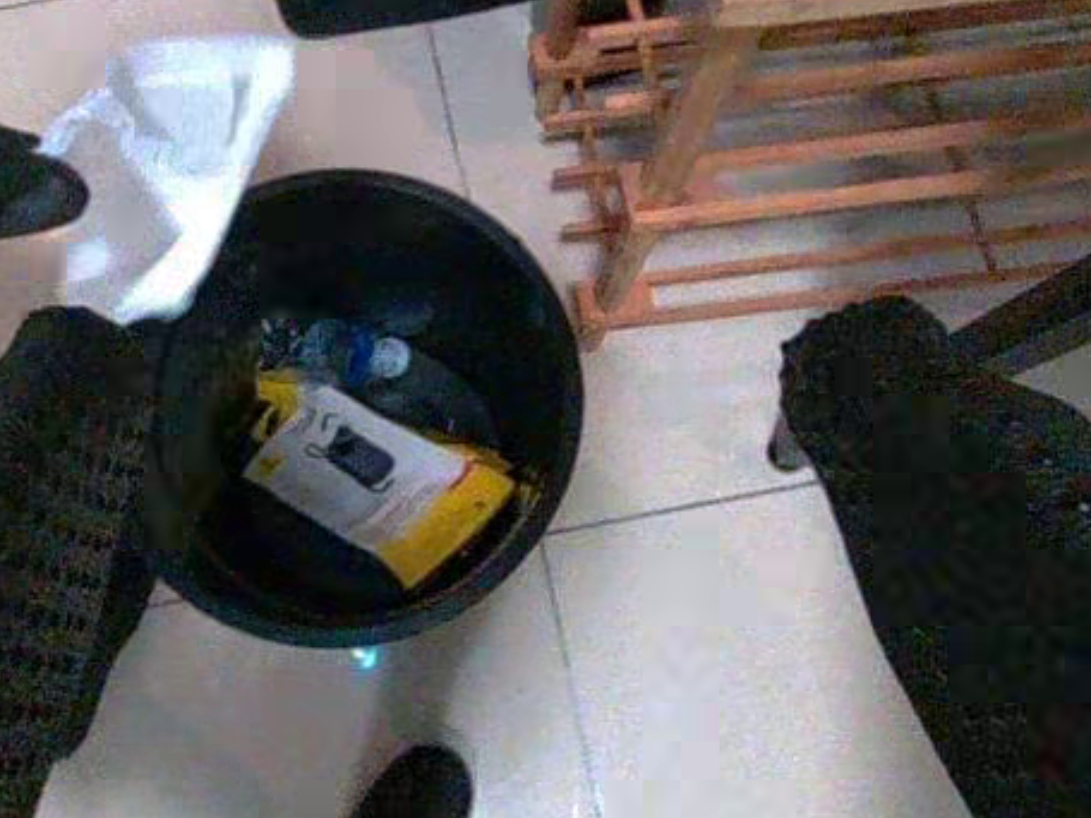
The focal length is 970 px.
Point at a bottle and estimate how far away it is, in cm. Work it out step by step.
Position in the image: (346, 353)
Edge pixels: (344, 384), (362, 327)
Apparent size = √((362 − 344)² + (384 − 327)²) = 60 px
Actual size ≈ 4.0 cm
Distance = focal length × actual size / apparent size = 970 × 4.0 / 60 = 64.7 cm
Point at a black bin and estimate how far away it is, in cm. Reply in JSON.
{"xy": [456, 257], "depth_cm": 55.9}
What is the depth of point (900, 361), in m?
0.087
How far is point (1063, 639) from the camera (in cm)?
6.3
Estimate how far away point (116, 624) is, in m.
0.637
